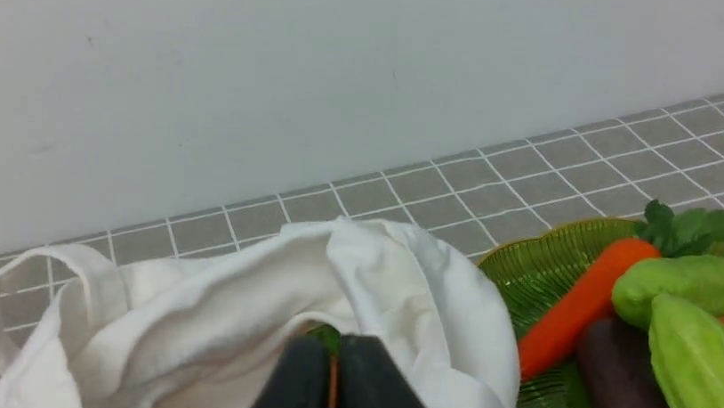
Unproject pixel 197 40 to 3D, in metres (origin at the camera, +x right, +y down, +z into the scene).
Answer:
(-0.114, -0.113, 0.551)

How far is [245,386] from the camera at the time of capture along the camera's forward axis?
0.396 metres

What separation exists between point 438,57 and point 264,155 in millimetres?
160

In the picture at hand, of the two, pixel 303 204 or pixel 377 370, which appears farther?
pixel 303 204

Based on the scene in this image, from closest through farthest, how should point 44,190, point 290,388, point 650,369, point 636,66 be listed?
point 290,388, point 650,369, point 44,190, point 636,66

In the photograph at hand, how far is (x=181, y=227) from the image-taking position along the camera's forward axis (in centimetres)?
61.9

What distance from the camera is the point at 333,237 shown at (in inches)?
13.46

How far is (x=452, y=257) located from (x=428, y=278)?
25 millimetres

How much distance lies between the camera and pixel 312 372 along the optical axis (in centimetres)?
10.1

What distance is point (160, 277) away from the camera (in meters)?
0.364

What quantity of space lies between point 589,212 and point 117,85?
380 millimetres

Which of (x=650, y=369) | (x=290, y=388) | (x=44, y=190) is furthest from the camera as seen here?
(x=44, y=190)

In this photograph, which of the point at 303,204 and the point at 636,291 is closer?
the point at 636,291

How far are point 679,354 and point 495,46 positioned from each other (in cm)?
32.1

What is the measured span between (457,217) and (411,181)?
6.0cm

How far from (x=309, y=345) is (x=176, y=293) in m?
0.235

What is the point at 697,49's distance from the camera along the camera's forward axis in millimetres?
765

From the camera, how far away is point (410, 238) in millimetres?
345

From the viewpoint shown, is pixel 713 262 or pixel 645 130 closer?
pixel 713 262

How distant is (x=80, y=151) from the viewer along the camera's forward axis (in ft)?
1.857

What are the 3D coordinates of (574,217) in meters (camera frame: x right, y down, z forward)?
(0.168, 0.011, 0.651)

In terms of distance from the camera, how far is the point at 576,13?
678mm

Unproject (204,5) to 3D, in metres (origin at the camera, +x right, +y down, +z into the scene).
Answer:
(-0.107, -0.134, 0.537)
